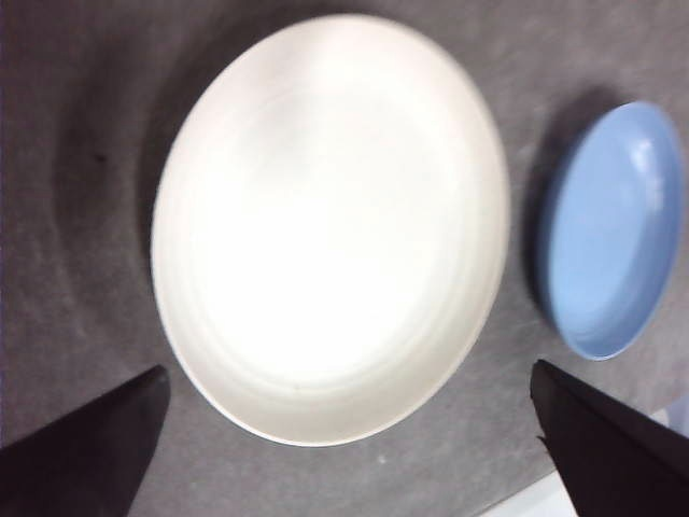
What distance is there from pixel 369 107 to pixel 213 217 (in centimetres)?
10.0

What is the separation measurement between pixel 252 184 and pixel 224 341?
0.07 metres

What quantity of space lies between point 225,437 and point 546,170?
0.27 metres

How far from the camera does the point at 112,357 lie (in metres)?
0.20

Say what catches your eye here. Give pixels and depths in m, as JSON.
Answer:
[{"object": "white plate", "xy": [328, 220], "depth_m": 0.252}, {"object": "blue plate", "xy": [619, 231], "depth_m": 0.414}]

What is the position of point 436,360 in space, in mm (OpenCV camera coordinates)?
(50, 61, 293)

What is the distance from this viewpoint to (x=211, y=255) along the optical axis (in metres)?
0.22

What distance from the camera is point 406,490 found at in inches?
12.76

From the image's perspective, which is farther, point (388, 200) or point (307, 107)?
point (388, 200)

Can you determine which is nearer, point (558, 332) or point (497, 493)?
point (558, 332)

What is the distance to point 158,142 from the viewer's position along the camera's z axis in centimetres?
19.9

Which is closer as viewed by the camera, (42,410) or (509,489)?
(42,410)

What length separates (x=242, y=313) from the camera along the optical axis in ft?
0.76

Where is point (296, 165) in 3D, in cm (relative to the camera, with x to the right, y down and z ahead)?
(-2.7, -4.5, 23.7)

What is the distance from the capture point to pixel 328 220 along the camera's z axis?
252 mm

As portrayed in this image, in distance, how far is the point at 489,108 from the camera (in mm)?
308

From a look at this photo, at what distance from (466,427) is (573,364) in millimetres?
136

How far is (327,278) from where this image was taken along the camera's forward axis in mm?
258
